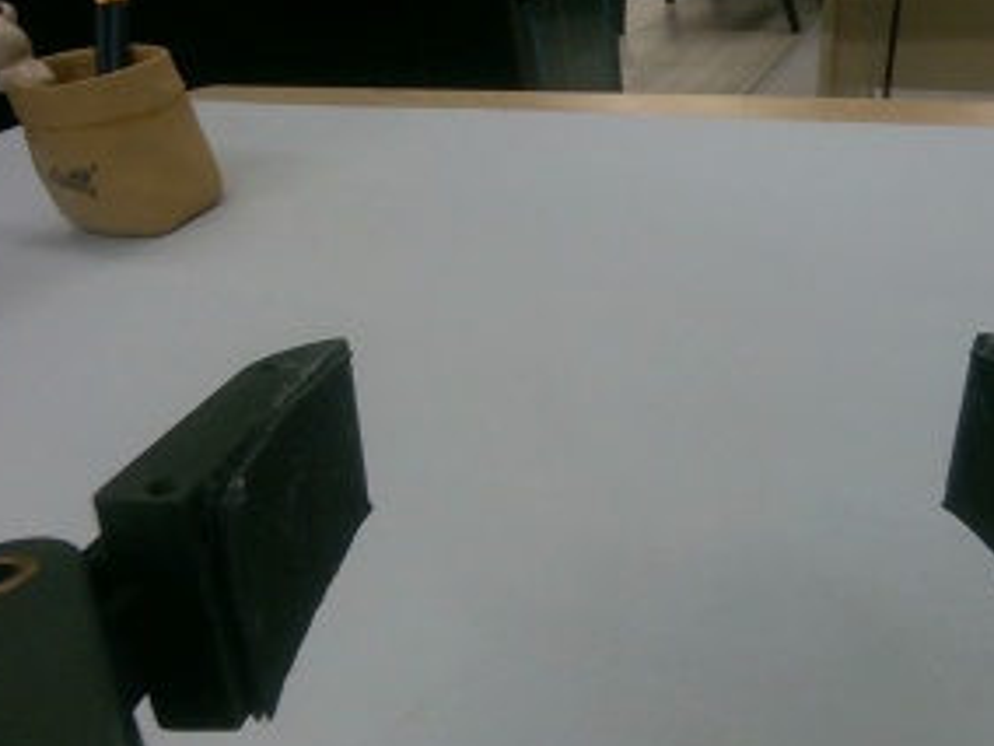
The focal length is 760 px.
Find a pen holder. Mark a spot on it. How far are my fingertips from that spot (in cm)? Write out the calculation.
Where the fingertips would meet: at (664, 446), depth: about 11.2 cm
Pen holder: at (117, 148), depth: about 35.9 cm
Forward = object depth - fingertip depth = 35.9 - 11.2 = 24.7 cm
Right of the fingertips: about -24.0 cm
Down from the fingertips: about -12.7 cm
Distance = sqrt(forward^2 + right^2 + down^2) = sqrt(24.7^2 + (-24.0)^2 + (-12.7)^2) = 36.7 cm
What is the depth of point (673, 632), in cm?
17.3
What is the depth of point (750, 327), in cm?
26.4
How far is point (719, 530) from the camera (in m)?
0.195
